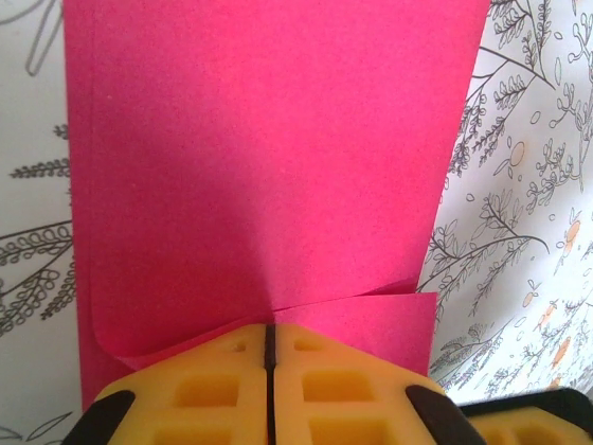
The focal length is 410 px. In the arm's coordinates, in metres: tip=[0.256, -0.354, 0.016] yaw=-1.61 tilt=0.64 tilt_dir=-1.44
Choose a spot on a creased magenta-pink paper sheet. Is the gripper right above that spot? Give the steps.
Creased magenta-pink paper sheet: pixel (266, 87)
Going straight down, the gripper lands at: (266, 339)
Error right in the image ≈ 0.000 m
Error up in the image ≈ 0.056 m
Image right, in the arm's axes = (cos(yaw), sin(yaw)) = (cos(-1.61), sin(-1.61)) = (-0.039, -0.999)
Image up, in the arm's axes = (-sin(yaw), cos(yaw)) = (0.999, -0.039)
Move = error right × image right + error up × image up = 0.000 × (-0.039, -0.999) + 0.056 × (0.999, -0.039) = (0.056, -0.002) m
Target = tip + move = (0.256, -0.354) + (0.056, -0.002) = (0.312, -0.356) m
Distance to move = √(0.056² + (-0.002)²) = 0.056 m
Lined up (within 0.02 m)? 0.056 ≥ 0.02, so no
